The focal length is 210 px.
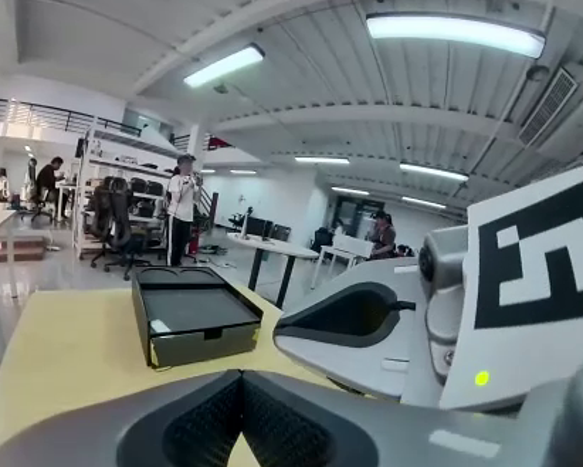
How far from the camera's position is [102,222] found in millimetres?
3115

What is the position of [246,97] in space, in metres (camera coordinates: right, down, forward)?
(-0.956, -3.352, 4.851)

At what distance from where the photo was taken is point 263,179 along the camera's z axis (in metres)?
9.44

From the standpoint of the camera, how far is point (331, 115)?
17.604ft

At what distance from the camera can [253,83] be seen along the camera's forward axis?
466.5cm

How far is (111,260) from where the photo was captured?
3.82m

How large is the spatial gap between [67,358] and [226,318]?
17.29 inches

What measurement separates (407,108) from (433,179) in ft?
17.14

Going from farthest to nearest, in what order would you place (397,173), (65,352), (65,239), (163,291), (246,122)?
(397,173) → (246,122) → (65,239) → (163,291) → (65,352)

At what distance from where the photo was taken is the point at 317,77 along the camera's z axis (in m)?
4.24

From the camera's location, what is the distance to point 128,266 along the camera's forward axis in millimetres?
3734

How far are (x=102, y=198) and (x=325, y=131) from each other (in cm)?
641.8

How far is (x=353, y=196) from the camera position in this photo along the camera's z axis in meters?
10.43

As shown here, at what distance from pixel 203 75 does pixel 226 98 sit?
211.8 cm

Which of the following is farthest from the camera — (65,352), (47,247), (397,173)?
(397,173)

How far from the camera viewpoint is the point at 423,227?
10200 millimetres

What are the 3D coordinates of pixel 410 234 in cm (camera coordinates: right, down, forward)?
(581.0, -5.9, 1031.5)

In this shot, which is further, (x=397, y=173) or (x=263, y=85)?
(x=397, y=173)

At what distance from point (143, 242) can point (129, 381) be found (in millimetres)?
3846

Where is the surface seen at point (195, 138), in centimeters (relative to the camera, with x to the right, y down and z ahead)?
(-306.5, -330.4, 656.2)

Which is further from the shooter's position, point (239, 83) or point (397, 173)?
point (397, 173)

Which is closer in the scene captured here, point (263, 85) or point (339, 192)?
point (263, 85)

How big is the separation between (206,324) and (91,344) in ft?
1.08
